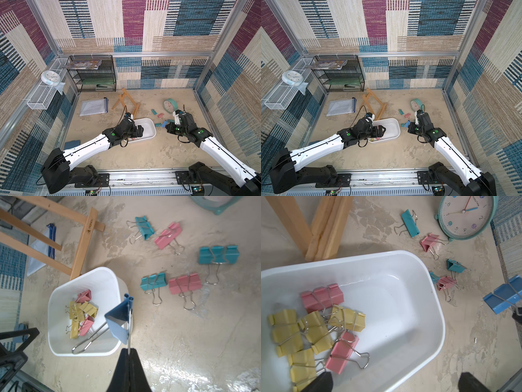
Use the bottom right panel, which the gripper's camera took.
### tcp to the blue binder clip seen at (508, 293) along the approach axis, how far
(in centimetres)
10.5 centimetres.

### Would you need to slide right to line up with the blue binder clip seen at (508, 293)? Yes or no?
Yes.

